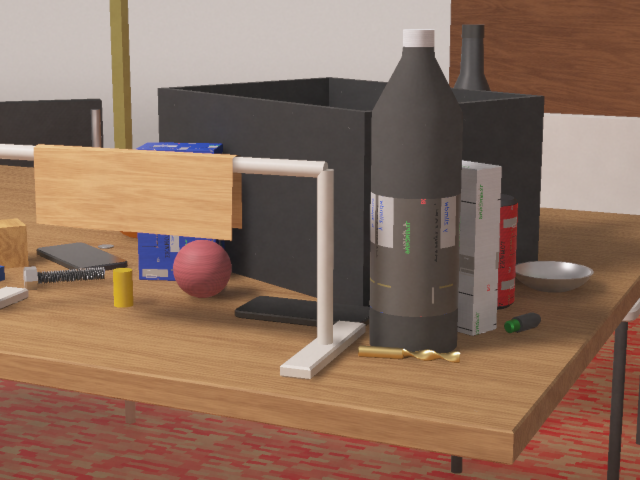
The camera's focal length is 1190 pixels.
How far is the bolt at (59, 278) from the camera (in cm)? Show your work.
Real size: about 9.4 cm
Opposite edges: (24, 278), (104, 278)
Size in pixels = 104 - 24 = 80 px
Depth = focal length * real size / size in pixels = 1190 * 9.4 / 80 = 139.8 cm
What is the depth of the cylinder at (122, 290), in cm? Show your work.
Real size: about 4.4 cm
Opposite edges: (122, 268), (123, 307)
Size in pixels = sqrt((123 - 122)^2 + (307 - 268)^2) = 39 px
Depth = focal length * real size / size in pixels = 1190 * 4.4 / 39 = 134.3 cm
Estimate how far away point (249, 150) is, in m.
1.434
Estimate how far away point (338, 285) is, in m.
1.342
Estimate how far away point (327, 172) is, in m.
1.120
